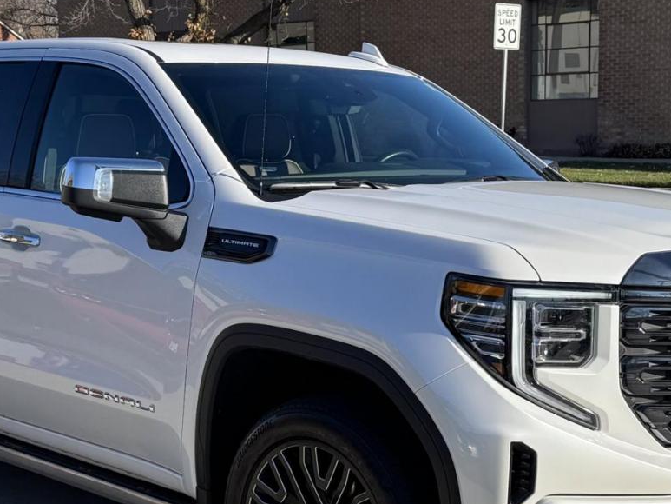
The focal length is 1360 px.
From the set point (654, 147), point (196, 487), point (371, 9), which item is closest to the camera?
point (196, 487)

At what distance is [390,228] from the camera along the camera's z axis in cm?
389

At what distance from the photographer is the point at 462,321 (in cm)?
360

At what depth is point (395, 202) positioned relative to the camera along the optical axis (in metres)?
4.27

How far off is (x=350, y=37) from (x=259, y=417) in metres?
35.6

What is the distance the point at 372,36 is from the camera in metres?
38.8

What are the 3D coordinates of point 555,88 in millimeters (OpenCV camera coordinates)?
(5564, -4144, 34834)

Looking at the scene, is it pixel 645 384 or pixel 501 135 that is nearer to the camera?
pixel 645 384

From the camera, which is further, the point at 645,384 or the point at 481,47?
the point at 481,47

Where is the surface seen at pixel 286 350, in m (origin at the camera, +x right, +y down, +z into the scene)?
(-0.14, 0.29, 3.99)

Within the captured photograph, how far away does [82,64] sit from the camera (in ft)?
16.8

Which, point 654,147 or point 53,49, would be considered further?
point 654,147

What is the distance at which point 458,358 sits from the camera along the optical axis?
3576 millimetres

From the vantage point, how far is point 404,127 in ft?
17.4

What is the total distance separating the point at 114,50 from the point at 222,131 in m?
0.64

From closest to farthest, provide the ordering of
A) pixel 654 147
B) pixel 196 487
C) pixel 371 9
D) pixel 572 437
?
pixel 572 437
pixel 196 487
pixel 654 147
pixel 371 9

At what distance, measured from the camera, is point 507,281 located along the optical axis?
3543mm

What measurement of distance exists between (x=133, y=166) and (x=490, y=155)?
5.45ft

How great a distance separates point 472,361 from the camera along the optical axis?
3.57 metres

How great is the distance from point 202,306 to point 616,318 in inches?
52.4

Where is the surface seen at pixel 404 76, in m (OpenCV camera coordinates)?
(0.29, -0.74, 5.76)

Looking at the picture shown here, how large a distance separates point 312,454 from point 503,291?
0.82 m

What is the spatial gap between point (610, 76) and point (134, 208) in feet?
98.9
